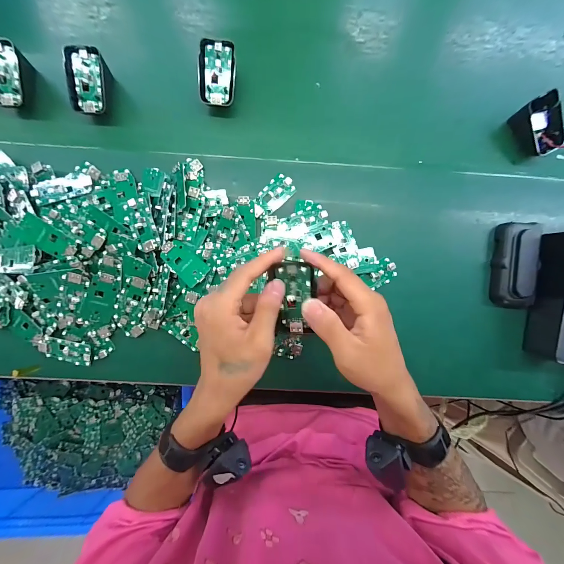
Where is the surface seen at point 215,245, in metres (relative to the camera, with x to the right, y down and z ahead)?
(-0.080, -0.043, 0.346)

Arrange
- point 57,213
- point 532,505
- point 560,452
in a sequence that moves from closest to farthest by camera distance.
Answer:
point 57,213
point 560,452
point 532,505

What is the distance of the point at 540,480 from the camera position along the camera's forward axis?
0.589m

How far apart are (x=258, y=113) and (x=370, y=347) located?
22.07 inches

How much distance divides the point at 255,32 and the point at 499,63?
0.397m

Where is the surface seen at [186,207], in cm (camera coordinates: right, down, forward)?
(-11.4, -8.9, 34.4)

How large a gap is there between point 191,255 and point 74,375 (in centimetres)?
22.2

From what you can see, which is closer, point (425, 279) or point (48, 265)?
point (48, 265)

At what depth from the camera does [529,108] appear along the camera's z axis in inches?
13.64

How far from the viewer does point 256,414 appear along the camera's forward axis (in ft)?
1.483

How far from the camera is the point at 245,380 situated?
9.29 inches

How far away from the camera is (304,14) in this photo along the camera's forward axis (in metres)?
0.516

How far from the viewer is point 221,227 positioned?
351 millimetres

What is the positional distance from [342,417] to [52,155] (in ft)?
1.869

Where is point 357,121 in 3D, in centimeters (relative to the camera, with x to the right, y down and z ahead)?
(15.8, -33.1, 59.1)

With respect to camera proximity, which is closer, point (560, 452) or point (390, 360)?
point (390, 360)

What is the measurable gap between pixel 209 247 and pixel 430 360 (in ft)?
1.183

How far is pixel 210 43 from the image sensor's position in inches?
13.87

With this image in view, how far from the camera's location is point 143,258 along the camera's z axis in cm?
34.9

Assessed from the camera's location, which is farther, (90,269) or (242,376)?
(90,269)

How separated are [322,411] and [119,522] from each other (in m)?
0.276

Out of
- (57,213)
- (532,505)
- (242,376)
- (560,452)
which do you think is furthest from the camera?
(532,505)

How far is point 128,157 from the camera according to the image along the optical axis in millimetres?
485
